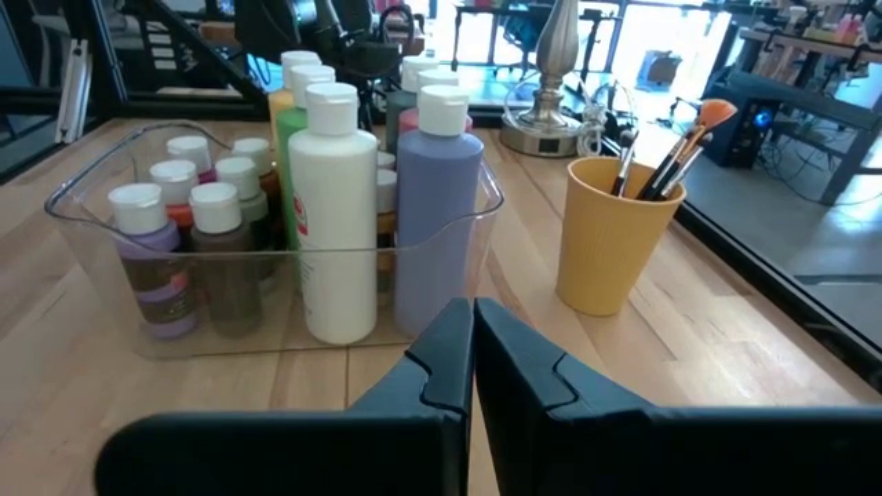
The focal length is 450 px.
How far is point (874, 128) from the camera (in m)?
2.580
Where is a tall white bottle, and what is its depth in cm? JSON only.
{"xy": [332, 150], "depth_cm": 22.9}
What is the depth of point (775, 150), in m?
3.233
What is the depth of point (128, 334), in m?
0.275
